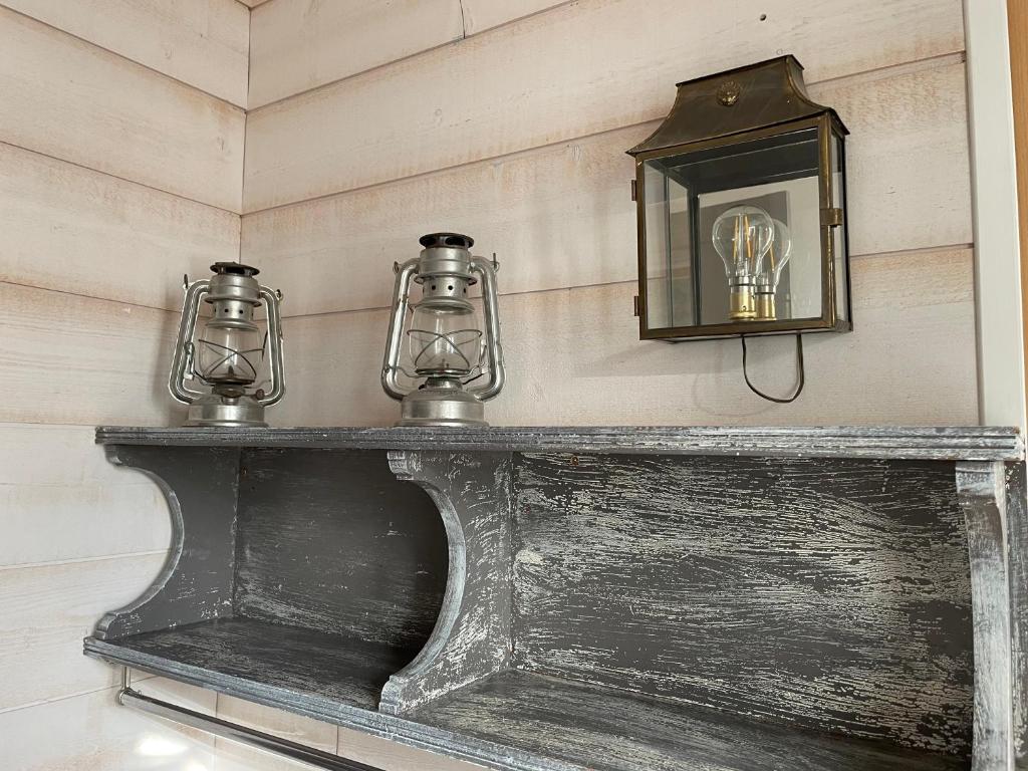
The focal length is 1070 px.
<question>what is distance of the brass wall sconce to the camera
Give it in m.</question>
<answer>1.22 metres</answer>
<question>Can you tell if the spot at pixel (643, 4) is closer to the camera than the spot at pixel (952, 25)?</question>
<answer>no</answer>
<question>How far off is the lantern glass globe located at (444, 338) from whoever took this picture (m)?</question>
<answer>1.35 metres</answer>
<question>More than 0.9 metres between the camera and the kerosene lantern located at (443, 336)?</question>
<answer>yes</answer>
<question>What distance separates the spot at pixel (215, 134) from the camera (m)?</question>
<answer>1.77 metres</answer>
